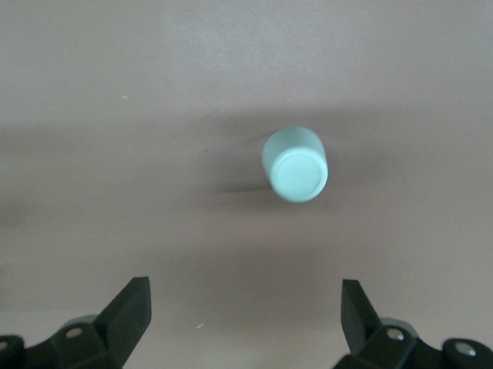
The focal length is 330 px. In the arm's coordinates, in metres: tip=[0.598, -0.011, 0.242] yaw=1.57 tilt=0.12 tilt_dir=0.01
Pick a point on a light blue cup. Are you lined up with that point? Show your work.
Light blue cup: pixel (294, 159)
Where the gripper would land: (259, 170)
Gap right in the picture ≈ 0.036 m
Gap up in the picture ≈ 0.032 m
Picture right, in the arm's axes = (cos(yaw), sin(yaw)) = (cos(1.57), sin(1.57)) = (0.001, 1.000)
Picture up, in the arm's axes = (-sin(yaw), cos(yaw)) = (-1.000, 0.001)
Move = gap right · picture right + gap up · picture up = 0.036 · (0.001, 1.000) + 0.032 · (-1.000, 0.001) = (-0.032, 0.036) m
Goal = tip + move = (0.598, -0.011) + (-0.032, 0.036) = (0.566, 0.025) m
Length of the move = √((-0.032)² + 0.036²) = 0.048 m
Lined up (within 0.02 m)? 0.048 ≥ 0.02, so no
